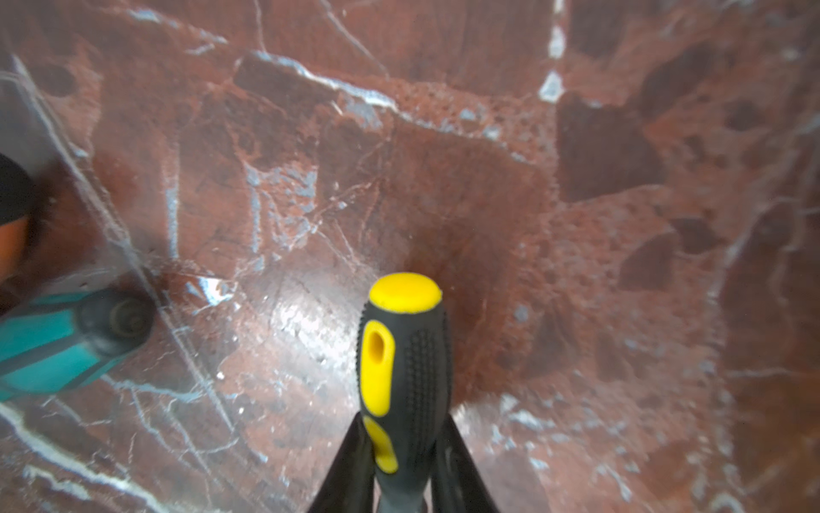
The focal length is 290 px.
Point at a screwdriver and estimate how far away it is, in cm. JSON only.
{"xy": [402, 349], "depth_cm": 6.5}
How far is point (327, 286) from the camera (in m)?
0.096
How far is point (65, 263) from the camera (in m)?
0.108
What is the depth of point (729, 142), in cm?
7.1
